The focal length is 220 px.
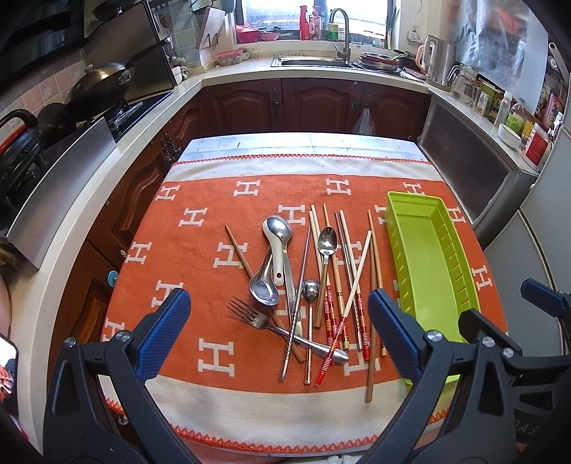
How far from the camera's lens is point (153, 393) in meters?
0.183

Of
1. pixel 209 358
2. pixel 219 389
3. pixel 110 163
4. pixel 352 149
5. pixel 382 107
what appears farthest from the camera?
pixel 382 107

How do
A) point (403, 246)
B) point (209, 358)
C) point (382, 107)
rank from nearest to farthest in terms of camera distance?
point (209, 358) → point (403, 246) → point (382, 107)

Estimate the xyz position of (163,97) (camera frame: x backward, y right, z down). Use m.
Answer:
(-0.615, -0.420, -0.458)

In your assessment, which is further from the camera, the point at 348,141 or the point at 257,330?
the point at 348,141

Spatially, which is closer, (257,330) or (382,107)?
(257,330)

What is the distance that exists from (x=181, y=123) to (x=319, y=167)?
552mm

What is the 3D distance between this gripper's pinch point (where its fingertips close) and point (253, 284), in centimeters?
14.5

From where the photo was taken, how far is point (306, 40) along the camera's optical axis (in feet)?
3.385

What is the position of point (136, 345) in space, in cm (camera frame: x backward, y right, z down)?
(-6.1, -5.5, 4.7)

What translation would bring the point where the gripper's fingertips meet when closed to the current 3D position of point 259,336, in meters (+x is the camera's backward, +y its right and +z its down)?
(-0.114, -0.024, 0.103)

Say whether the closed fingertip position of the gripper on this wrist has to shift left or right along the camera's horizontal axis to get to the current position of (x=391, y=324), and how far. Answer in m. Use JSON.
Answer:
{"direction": "right", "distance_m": 0.050}

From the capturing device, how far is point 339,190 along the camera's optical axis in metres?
0.402

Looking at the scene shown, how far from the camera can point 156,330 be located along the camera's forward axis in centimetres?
7.4

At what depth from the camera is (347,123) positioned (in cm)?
94.5

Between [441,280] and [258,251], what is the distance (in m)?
0.295

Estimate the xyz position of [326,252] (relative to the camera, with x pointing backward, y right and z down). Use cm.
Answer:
(-30.7, 6.6, 4.0)

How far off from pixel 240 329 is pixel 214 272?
9.3 centimetres

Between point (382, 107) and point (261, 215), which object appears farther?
point (382, 107)

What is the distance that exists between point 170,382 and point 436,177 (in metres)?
0.656

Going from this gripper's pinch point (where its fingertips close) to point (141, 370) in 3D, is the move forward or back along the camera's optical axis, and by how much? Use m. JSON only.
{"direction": "back", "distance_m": 0.075}

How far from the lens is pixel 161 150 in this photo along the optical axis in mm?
564

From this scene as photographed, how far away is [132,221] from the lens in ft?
1.493

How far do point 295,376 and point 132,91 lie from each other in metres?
1.153

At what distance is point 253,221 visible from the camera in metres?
0.363

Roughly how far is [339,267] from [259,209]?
0.166m

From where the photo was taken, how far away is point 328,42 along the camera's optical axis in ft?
3.343
